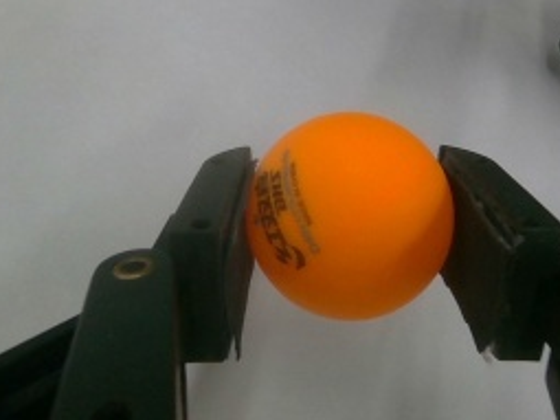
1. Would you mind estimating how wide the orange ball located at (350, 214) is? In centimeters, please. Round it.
3 centimeters
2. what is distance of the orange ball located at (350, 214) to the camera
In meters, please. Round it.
0.07 meters
